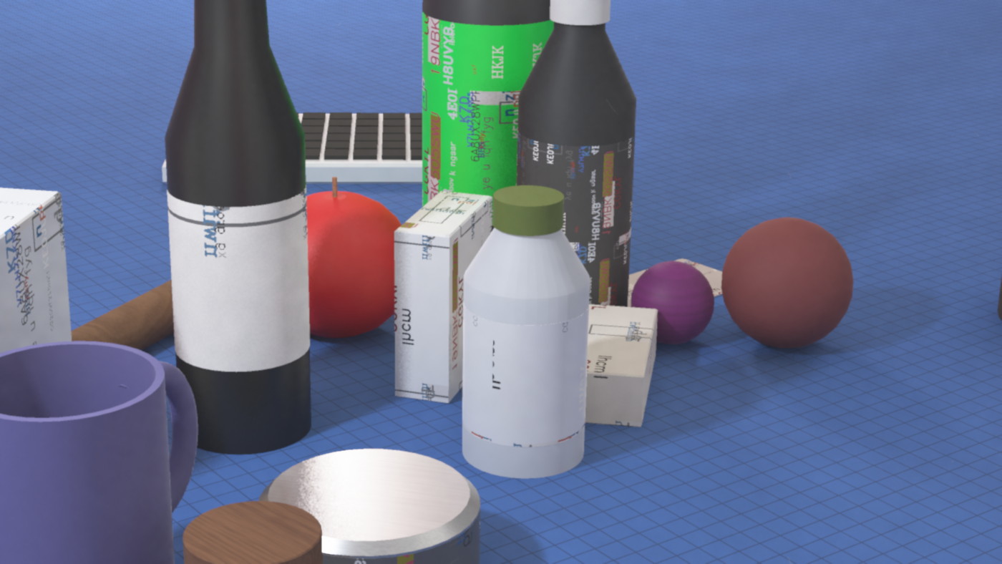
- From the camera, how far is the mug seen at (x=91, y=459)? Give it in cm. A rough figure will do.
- Maybe 61 centimeters.
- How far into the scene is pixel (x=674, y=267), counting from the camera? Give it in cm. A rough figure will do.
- Looks like 91 centimeters.
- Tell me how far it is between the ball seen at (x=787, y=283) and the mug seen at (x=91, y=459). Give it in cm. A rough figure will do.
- About 40 centimeters, straight-line.
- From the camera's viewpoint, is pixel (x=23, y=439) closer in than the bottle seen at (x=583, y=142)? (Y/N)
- Y
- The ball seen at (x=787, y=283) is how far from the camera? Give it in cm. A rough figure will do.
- Depth: 88 centimeters.
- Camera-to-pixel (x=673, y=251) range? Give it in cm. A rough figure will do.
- Roughly 106 centimeters.
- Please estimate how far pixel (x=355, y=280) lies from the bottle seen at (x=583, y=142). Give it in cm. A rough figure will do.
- Looks like 13 centimeters.
